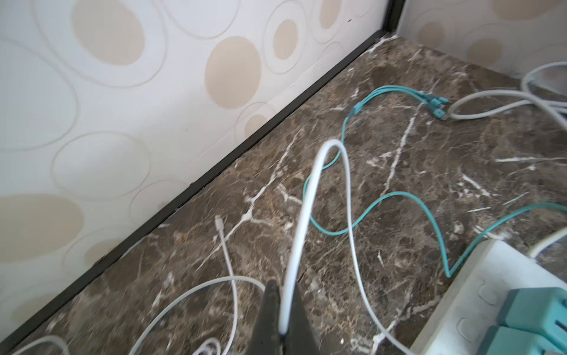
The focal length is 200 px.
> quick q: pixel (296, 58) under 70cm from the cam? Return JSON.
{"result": true}
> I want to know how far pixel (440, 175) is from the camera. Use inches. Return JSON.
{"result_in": 11.6}
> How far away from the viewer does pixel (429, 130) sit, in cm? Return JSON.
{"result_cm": 33.0}
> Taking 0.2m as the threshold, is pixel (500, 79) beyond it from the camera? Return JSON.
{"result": true}
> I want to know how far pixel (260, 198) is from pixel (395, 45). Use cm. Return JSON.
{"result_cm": 43.3}
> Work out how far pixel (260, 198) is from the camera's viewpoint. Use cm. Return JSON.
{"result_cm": 32.2}
